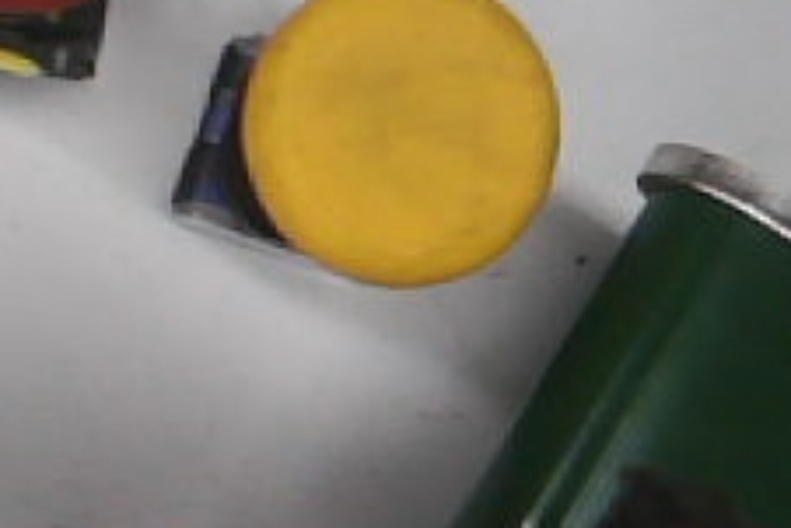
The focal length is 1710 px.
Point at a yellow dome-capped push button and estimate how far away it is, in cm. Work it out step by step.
Pixel: (404, 117)
Edge pixels: (246, 127), (558, 127)
Apparent size = 558 - 246 = 312 px
Real size ≈ 3.8 cm
Depth = focal length × real size / apparent size = 1710 × 3.8 / 312 = 20.8 cm
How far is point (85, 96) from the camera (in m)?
0.275
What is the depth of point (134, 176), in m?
0.276
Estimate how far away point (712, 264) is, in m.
0.214
